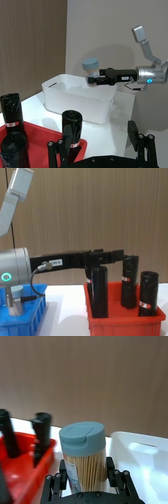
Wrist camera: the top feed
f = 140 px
The distance from the camera to the surface at (x=88, y=152) is 419 mm.
The surface at (x=51, y=77) lies at roughly 842 mm from the camera.
As far as I can tell, the white box seen at (x=79, y=101) is 518 mm from the camera.
The surface at (x=36, y=57) is at a depth of 687 mm.
The surface at (x=140, y=139) has a depth from the camera of 149 mm.
Looking through the camera, the surface at (x=122, y=108) is about 668 mm away.
The real-world distance between the white box seen at (x=79, y=101) and the surface at (x=140, y=139) is approximately 378 mm.
